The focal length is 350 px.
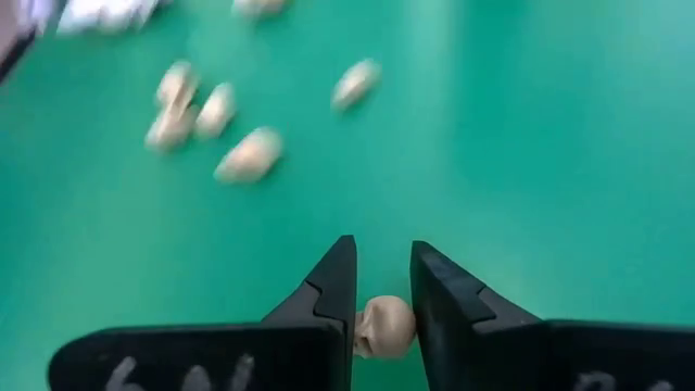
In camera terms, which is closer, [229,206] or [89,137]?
[229,206]

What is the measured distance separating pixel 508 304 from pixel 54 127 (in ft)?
0.809

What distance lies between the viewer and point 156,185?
0.173 metres

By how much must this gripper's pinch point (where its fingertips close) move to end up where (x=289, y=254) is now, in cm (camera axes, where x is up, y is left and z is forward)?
(-0.6, 3.6, 3.8)

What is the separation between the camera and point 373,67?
0.194m

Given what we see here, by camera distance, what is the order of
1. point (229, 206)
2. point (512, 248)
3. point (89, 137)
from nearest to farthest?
point (512, 248)
point (229, 206)
point (89, 137)

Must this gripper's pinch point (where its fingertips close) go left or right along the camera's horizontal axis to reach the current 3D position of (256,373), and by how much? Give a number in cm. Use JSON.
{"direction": "left", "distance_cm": 2.1}

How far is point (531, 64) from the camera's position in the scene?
0.183m

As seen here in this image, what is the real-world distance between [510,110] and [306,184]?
0.104 m

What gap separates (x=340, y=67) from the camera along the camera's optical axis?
0.646ft

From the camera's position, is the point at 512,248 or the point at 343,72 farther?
the point at 343,72

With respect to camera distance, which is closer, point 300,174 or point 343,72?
point 300,174

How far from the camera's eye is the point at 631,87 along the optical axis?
6.63 inches

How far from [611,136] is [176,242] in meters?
0.200

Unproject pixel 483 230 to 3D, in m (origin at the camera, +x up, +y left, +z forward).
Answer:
(-0.014, -0.054, 0.142)

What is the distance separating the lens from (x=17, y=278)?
15.7 cm

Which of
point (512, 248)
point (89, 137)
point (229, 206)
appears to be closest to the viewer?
point (512, 248)

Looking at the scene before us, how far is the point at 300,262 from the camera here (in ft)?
0.476

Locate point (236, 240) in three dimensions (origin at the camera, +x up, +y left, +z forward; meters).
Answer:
(-0.019, 0.050, 0.153)

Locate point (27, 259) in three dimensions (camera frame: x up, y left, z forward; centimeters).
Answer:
(-2.9, 14.8, 16.1)

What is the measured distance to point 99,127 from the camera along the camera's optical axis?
19.6 centimetres

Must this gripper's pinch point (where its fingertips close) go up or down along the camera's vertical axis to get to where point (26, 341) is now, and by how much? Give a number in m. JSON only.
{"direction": "down", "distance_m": 0.040}

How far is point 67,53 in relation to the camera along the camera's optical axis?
232 millimetres

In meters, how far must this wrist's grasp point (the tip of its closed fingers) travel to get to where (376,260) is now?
0.033

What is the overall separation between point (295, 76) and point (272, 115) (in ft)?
0.097

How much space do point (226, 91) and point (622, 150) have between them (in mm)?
197

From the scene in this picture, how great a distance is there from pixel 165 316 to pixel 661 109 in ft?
0.772
